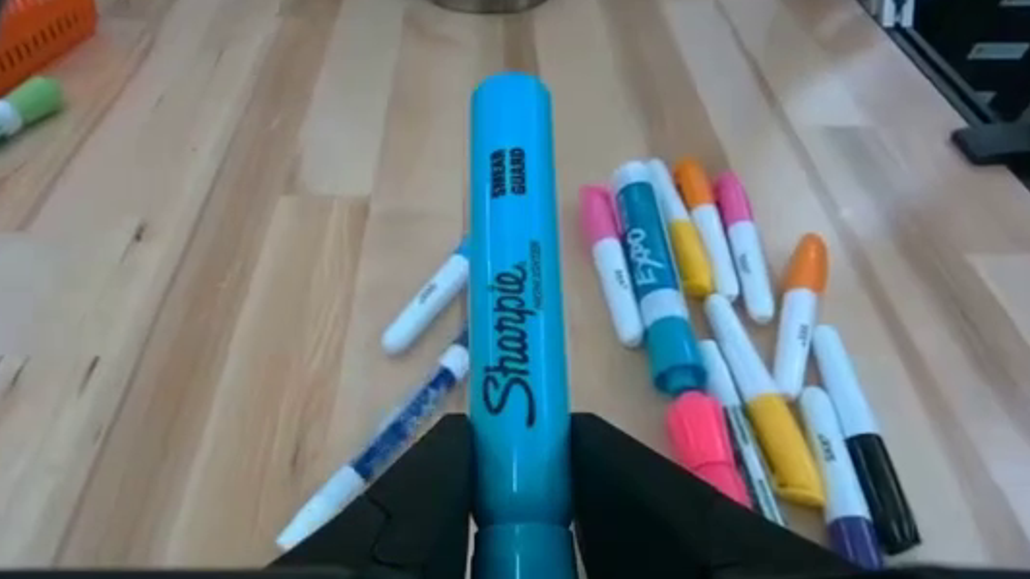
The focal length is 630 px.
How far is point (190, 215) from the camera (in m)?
0.289
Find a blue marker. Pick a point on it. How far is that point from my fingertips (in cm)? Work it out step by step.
Where the fingertips would meet: pixel (525, 446), depth: about 11.0 cm
Blue marker: pixel (515, 295), depth: about 10.9 cm
Forward = object depth - fingertip depth = 10.9 - 11.0 = -0.1 cm
Right of the fingertips: about -0.2 cm
Down from the fingertips: about -2.6 cm
Total distance = sqrt(forward^2 + right^2 + down^2) = sqrt((-0.1)^2 + (-0.2)^2 + (-2.6)^2) = 2.6 cm
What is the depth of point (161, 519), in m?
0.196
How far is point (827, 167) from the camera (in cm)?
31.3
